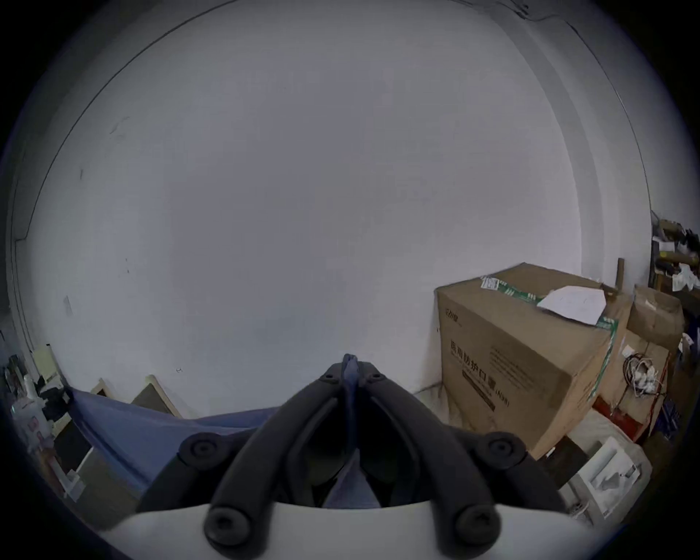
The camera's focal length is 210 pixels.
Is the surface at <411, 106> out past 50in from the camera? no
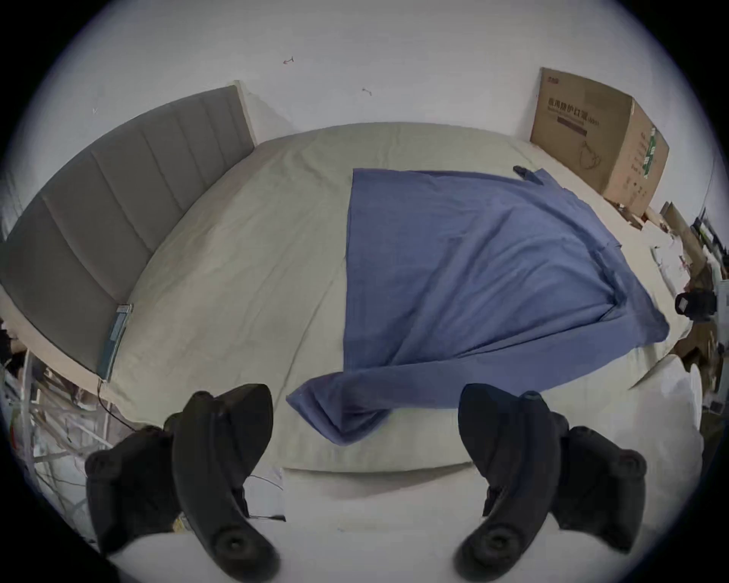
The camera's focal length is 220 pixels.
Is the surface at <363, 339> out past 5in from the camera? yes
